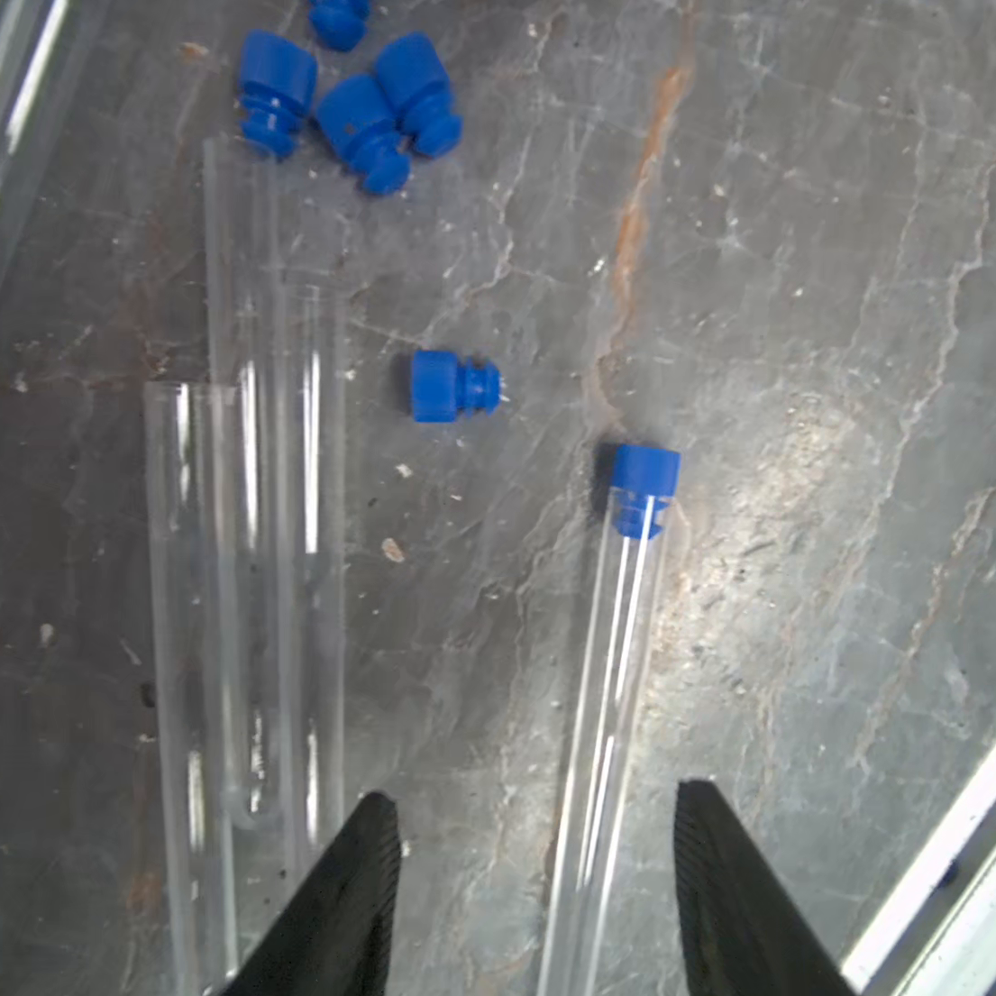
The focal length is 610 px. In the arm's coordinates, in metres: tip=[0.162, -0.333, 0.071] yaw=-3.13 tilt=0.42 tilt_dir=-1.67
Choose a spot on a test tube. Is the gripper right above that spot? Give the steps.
Test tube: pixel (644, 472)
Going straight down, the gripper lands at: (519, 689)
Error right in the picture ≈ 0.029 m
Error up in the picture ≈ 0.052 m
Picture right, in the arm's axes = (cos(yaw), sin(yaw)) = (cos(-3.13), sin(-3.13)) = (-1.000, -0.012)
Picture up, in the arm's axes = (-sin(yaw), cos(yaw)) = (0.012, -1.000)
Move = error right * picture right + error up * picture up = 0.029 * (-1.000, -0.012) + 0.052 * (0.012, -1.000) = (-0.028, -0.052) m
Target = tip + move = (0.162, -0.333) + (-0.028, -0.052) = (0.134, -0.385) m
Length of the move = sqrt((-0.028)^2 + (-0.052)^2) = 0.059 m
Lined up (within 0.02 m)? 0.059 >= 0.02, so no
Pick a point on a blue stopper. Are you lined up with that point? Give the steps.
Blue stopper: pixel (410, 74)
Going straight down, the gripper lands at: (519, 689)
Error right in the picture ≈ -0.023 m
Error up in the picture ≈ 0.133 m
Picture right, in the arm's axes = (cos(yaw), sin(yaw)) = (cos(-3.13), sin(-3.13)) = (-1.000, -0.012)
Picture up, in the arm's axes = (-sin(yaw), cos(yaw)) = (0.012, -1.000)
Move = error right * picture right + error up * picture up = -0.023 * (-1.000, -0.012) + 0.133 * (0.012, -1.000) = (0.025, -0.133) m
Target = tip + move = (0.162, -0.333) + (0.025, -0.133) = (0.187, -0.466) m
Length of the move = sqrt(0.025^2 + (-0.133)^2) = 0.135 m
Lined up (within 0.02 m)? 0.135 >= 0.02, so no
